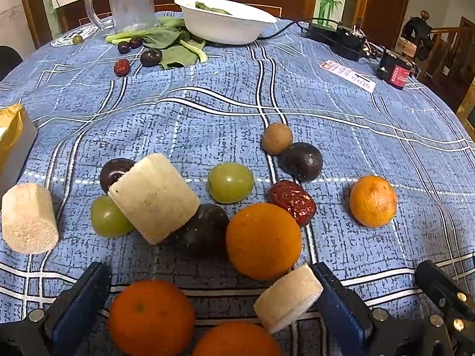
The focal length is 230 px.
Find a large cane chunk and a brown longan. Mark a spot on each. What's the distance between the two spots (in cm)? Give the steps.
Large cane chunk: pixel (154, 198), depth ~ 9.6 cm
Brown longan: pixel (277, 138), depth ~ 14.6 cm
Gap across the image ~ 7.9 cm
Depth gap = 14.6 - 9.6 = 5.0 cm
Distance = sqrt(gap across the image**2 + depth gap**2) = sqrt(7.9**2 + 5.0**2) = 9.3 cm
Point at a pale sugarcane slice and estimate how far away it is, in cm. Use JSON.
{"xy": [287, 297], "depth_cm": 8.1}
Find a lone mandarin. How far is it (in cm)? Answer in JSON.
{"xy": [373, 200], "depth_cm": 11.0}
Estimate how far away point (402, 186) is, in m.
0.144
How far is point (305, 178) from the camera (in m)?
0.139
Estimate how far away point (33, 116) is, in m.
0.192
